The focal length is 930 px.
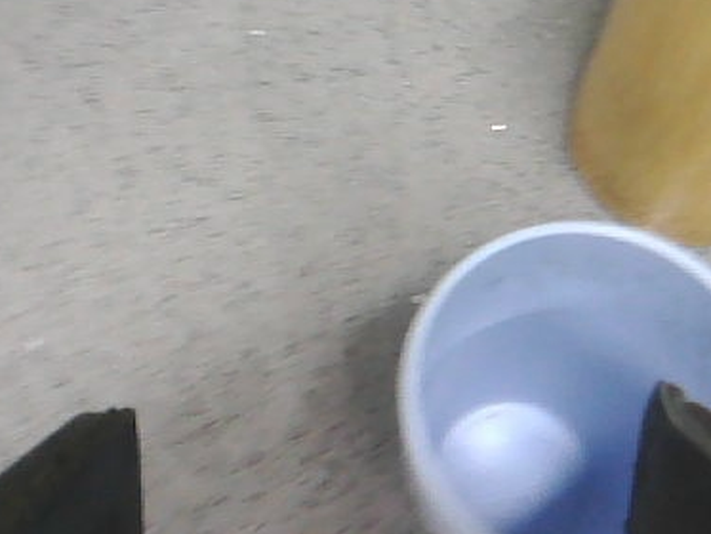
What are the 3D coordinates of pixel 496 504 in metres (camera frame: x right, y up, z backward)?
(0.043, -0.071, -0.282)

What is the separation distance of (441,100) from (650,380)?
0.472 ft

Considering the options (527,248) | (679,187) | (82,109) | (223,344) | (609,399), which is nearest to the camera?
(527,248)

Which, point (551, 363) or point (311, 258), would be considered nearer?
point (551, 363)

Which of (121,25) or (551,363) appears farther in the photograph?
(121,25)

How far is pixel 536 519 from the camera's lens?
0.28m

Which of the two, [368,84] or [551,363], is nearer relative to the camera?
[551,363]

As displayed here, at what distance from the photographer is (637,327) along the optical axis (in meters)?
0.22

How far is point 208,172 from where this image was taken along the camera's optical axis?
32.5 centimetres

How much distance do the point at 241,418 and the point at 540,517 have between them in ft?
0.31

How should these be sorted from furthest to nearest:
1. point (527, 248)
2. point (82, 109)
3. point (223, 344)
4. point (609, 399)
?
point (82, 109)
point (223, 344)
point (609, 399)
point (527, 248)

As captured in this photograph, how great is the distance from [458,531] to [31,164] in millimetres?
209

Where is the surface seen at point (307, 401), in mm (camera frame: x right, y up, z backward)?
(-15, -42, -294)

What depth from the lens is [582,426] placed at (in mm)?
280

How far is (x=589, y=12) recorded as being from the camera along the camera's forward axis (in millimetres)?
355

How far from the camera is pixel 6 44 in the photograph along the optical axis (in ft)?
1.13

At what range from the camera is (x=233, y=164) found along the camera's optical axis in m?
0.33

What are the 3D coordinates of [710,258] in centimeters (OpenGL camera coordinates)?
(11.9, 0.3, -31.3)

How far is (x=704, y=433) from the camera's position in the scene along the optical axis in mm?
102

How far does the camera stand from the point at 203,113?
0.33 m

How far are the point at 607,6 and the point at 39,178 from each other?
21.9 centimetres

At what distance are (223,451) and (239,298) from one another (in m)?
0.05

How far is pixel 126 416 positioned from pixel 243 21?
0.26 metres
